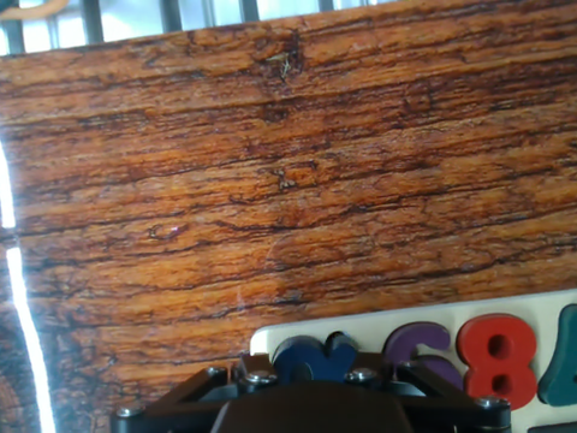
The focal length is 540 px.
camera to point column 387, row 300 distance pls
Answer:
I'd say 27.8 cm.
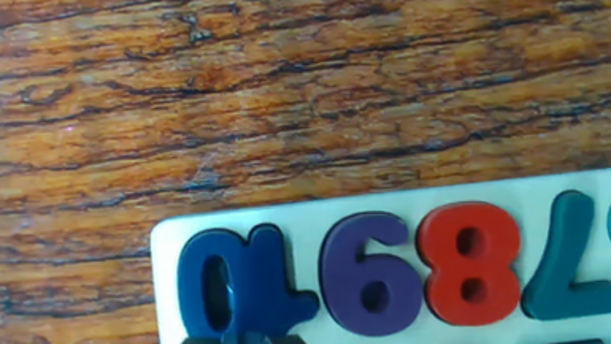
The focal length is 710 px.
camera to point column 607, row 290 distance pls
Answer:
I'd say 28.0 cm.
